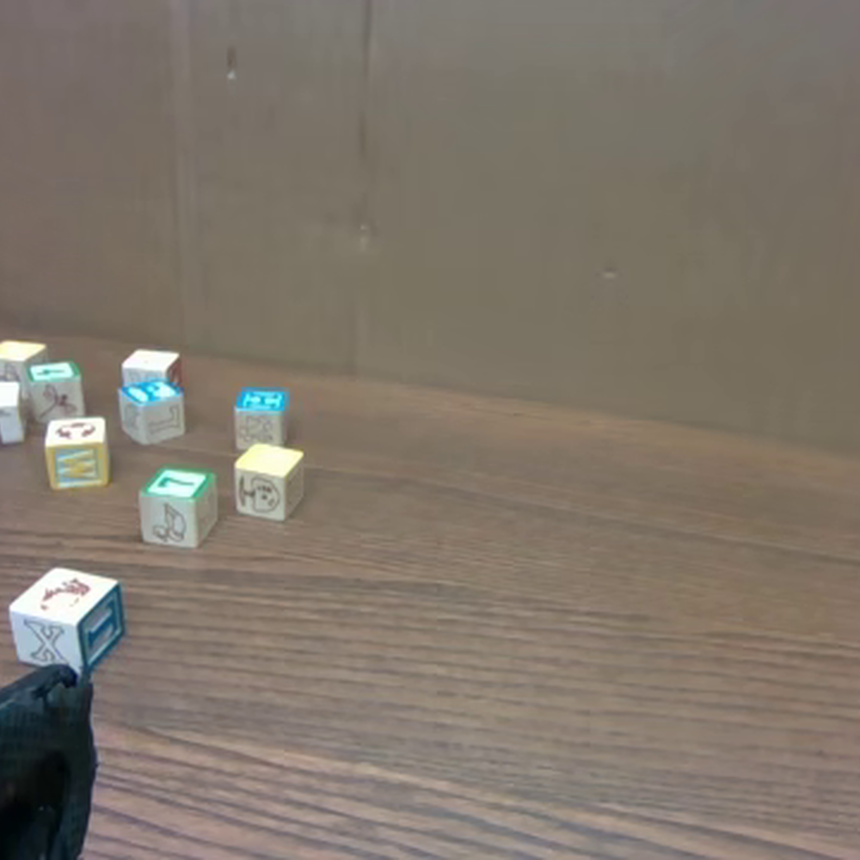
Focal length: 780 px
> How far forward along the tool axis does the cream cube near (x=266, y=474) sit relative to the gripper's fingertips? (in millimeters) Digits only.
311
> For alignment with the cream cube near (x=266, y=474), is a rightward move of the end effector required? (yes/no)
no
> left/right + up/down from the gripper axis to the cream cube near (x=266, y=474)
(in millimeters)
left by 137 / down by 133
